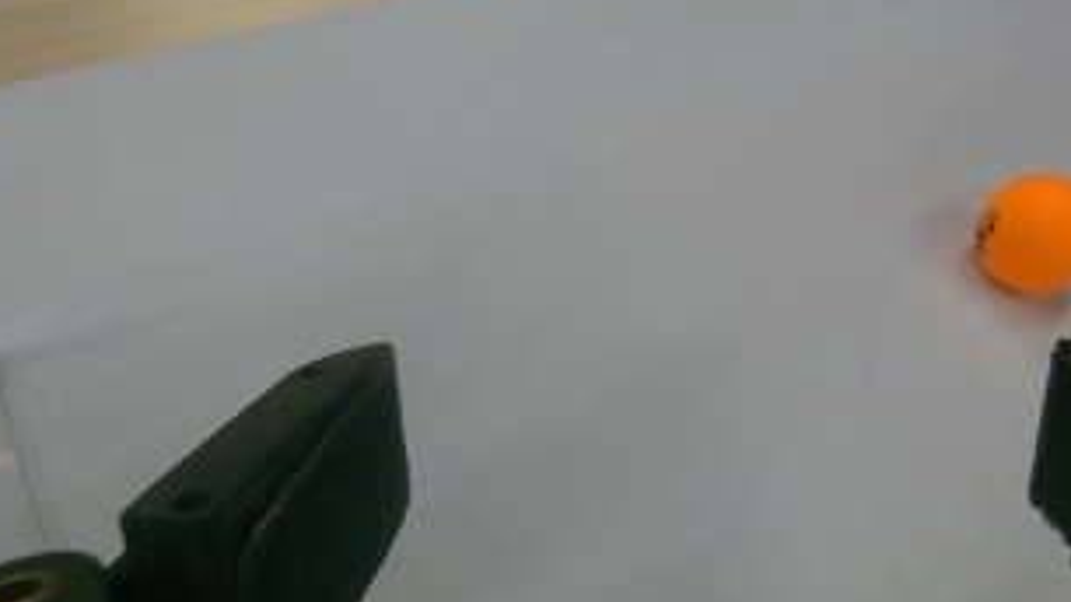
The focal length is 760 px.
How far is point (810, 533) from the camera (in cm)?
20.4
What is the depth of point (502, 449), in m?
0.205
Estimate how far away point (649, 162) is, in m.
0.281
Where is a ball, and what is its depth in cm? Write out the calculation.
Location: (1037, 229)
Edges: (1043, 173), (1043, 292)
Apparent size = 292 - 173 = 119 px
Physical size: about 3.9 cm
Depth = focal length * physical size / apparent size = 760 * 3.9 / 119 = 24.9 cm
